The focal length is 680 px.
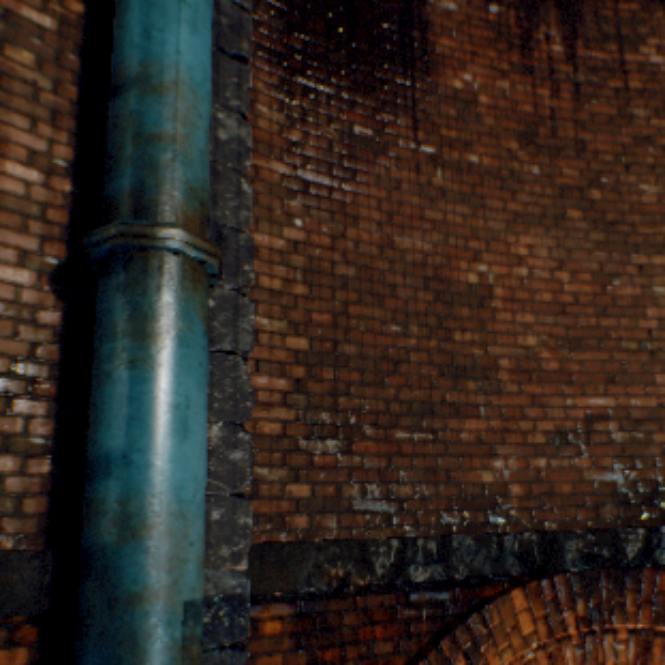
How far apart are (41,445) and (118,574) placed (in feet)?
2.79

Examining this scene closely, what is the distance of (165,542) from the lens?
299 centimetres

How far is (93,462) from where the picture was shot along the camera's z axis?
124 inches

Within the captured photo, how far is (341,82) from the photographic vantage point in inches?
203

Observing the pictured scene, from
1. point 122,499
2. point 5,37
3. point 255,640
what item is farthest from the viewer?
point 5,37

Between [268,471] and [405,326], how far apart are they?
1.40 m

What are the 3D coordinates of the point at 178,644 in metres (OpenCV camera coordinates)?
(-0.63, 1.32, 2.90)

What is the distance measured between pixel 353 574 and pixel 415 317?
5.87 feet

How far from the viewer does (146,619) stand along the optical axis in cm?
287

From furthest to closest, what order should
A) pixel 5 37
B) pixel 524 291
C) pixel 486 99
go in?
pixel 486 99 > pixel 524 291 > pixel 5 37

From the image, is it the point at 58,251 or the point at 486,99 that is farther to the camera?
the point at 486,99

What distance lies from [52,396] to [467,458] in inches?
98.3

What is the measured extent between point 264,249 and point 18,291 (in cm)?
140

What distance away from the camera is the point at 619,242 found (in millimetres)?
5339

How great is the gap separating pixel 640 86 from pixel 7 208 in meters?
5.01

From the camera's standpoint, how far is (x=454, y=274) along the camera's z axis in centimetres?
496

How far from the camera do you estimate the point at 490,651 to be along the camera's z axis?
3.99 m

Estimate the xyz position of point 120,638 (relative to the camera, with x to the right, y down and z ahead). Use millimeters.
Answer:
(-834, 1250, 2831)

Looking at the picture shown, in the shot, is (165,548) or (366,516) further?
(366,516)

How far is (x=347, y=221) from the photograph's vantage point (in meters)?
4.79

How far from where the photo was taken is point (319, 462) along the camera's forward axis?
4.16 meters

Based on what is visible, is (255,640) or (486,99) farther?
(486,99)

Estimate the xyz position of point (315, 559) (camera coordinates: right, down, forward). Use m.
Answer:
(-0.08, 1.30, 3.85)
